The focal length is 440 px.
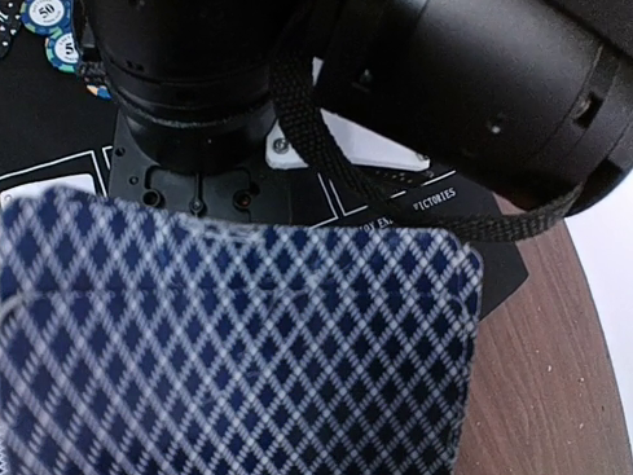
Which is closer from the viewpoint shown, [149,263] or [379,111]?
[149,263]

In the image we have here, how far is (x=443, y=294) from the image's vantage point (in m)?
0.06

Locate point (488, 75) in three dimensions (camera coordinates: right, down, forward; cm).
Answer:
(2.8, -2.6, 6.3)

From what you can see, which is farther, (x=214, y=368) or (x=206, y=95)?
(x=206, y=95)

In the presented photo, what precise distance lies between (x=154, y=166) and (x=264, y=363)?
12.0 cm

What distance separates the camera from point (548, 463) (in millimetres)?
398

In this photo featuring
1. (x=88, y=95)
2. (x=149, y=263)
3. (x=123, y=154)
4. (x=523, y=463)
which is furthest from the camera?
(x=523, y=463)

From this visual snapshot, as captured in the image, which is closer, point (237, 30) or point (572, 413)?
point (237, 30)

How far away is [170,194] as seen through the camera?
0.15 meters

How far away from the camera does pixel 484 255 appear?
394 mm

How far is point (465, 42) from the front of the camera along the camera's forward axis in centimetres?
6.1

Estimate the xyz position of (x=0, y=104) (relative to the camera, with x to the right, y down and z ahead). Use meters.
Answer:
(-0.201, -0.085, 0.221)

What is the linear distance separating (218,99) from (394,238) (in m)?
0.07

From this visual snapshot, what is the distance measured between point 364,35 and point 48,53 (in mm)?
274

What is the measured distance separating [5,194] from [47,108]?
6.5 centimetres

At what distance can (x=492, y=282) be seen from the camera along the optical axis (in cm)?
39.2

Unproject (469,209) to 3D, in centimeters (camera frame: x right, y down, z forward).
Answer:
(14.5, -2.6, 40.0)

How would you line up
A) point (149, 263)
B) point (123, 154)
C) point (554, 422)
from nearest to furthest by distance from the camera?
point (149, 263)
point (123, 154)
point (554, 422)

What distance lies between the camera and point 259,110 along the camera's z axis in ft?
0.41

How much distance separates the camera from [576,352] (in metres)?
0.47

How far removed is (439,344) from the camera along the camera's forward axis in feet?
0.18

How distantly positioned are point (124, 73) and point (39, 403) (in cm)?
8.5

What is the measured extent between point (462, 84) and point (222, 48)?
5.1 cm
